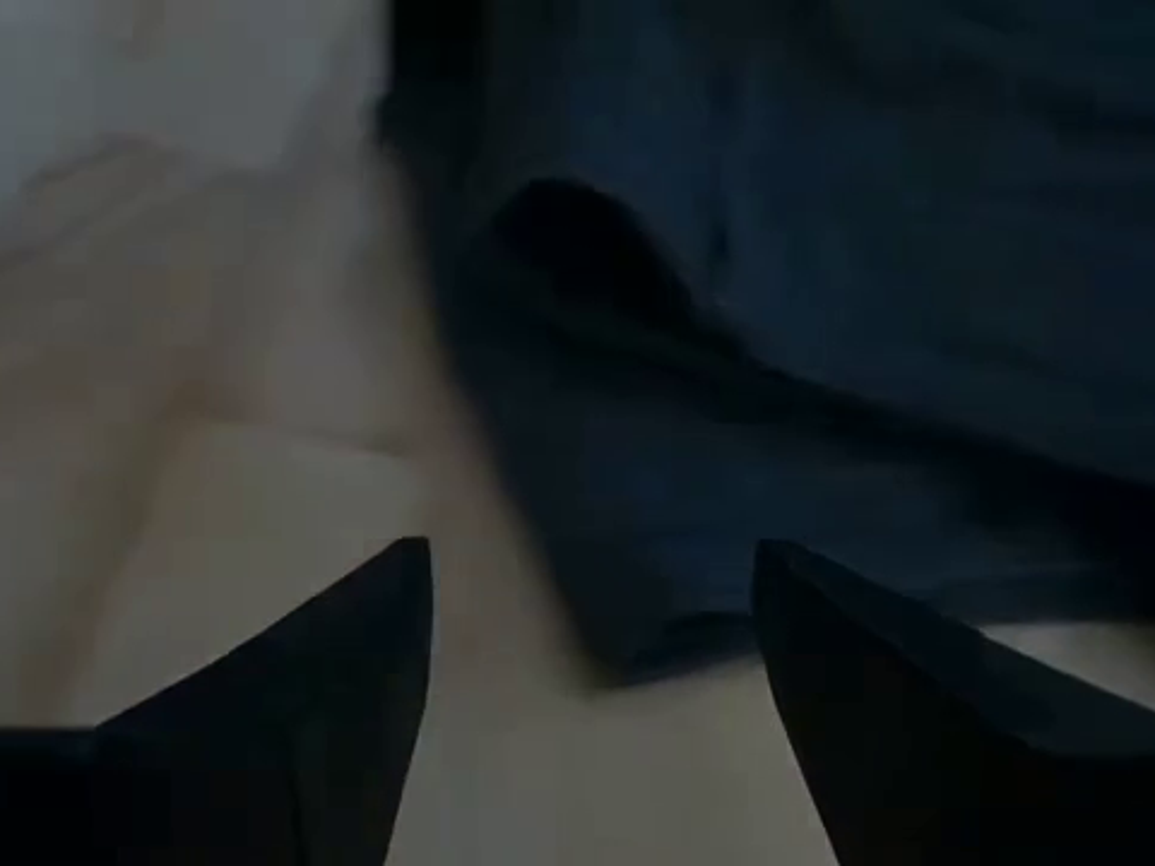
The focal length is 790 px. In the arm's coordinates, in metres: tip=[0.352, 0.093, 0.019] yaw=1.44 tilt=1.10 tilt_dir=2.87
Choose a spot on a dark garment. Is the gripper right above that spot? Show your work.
Dark garment: pixel (990, 316)
Spot straight below the gripper: (535, 669)
Offset right in the picture ≈ 0.097 m
Offset up in the picture ≈ 0.077 m
Picture right, in the arm's axes = (cos(yaw), sin(yaw)) = (cos(1.44), sin(1.44)) = (0.130, 0.991)
Picture up, in the arm's axes = (-sin(yaw), cos(yaw)) = (-0.991, 0.130)
Move = offset right × picture right + offset up × picture up = 0.097 × (0.130, 0.991) + 0.077 × (-0.991, 0.130) = (-0.064, 0.106) m
Target = tip + move = (0.352, 0.093) + (-0.064, 0.106) = (0.288, 0.199) m
Distance to move = √((-0.064)² + 0.106²) = 0.124 m
Lined up (within 0.02 m)? 0.124 ≥ 0.02, so no
